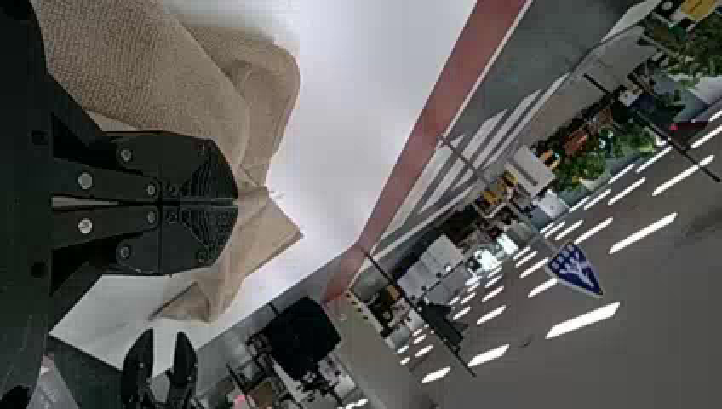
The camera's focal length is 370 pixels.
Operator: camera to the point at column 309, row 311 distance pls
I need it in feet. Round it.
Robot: 17 feet
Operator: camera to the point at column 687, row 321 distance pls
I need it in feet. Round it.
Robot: 11 feet
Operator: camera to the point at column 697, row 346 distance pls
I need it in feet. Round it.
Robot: 10 feet
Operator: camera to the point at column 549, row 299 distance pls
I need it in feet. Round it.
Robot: 23 feet
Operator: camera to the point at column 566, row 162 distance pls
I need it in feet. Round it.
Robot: 32 feet
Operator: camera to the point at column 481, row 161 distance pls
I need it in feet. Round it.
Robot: 22 feet
